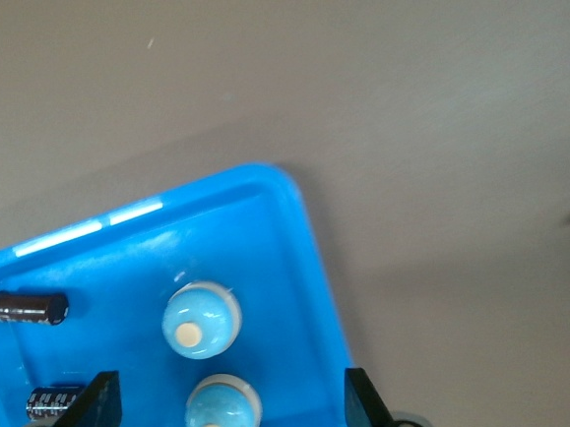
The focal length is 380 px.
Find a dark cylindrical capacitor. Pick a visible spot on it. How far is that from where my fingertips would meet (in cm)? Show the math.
Where the fingertips would meet: at (232, 376), depth: about 16.4 cm
Dark cylindrical capacitor: at (6, 307), depth: about 33.7 cm
Ahead = object depth - fingertip depth = 33.7 - 16.4 = 17.3 cm
Right of the fingertips: about -21.3 cm
Down from the fingertips: about 0.3 cm
Total distance = sqrt(ahead^2 + right^2 + down^2) = sqrt(17.3^2 + (-21.3)^2 + 0.3^2) = 27.4 cm
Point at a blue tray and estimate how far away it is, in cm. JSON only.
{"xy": [231, 228], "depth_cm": 32.2}
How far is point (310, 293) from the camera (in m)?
0.291
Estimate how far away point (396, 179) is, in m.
0.298
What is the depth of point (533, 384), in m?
0.296
